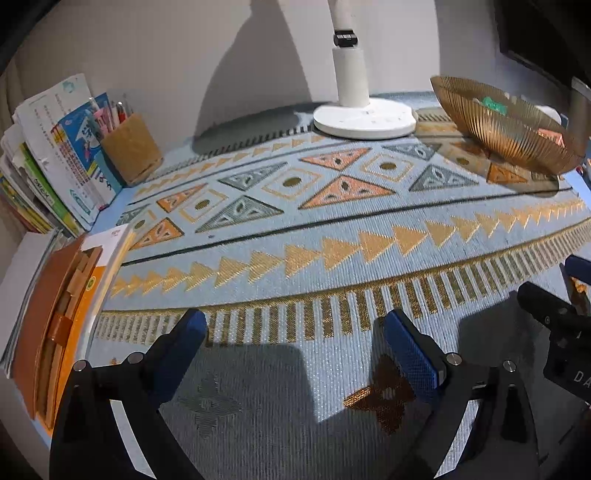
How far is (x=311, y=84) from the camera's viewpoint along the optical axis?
32.7 cm

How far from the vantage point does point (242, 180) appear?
0.794ft

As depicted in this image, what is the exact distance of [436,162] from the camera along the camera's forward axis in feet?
0.646

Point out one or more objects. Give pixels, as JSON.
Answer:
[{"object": "brown-and-orange flat box", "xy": [62, 321]}]

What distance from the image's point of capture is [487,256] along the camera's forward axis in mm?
119

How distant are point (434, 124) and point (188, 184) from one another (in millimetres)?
365

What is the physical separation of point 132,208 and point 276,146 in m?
0.236

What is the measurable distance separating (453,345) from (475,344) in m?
0.016

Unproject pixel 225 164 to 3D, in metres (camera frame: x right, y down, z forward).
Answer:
(-0.091, -0.111, 0.281)

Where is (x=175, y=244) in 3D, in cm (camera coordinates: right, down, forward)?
(-11.2, -0.2, 19.7)

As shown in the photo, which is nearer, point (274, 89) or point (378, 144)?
point (378, 144)

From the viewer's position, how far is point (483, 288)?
10.6 cm

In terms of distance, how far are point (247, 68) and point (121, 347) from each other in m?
0.427

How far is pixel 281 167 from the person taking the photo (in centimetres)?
24.0

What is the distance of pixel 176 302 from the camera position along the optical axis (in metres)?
0.153

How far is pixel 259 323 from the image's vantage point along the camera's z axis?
130 millimetres

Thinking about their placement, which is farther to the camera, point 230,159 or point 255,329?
point 230,159

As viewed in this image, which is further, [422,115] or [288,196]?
[422,115]
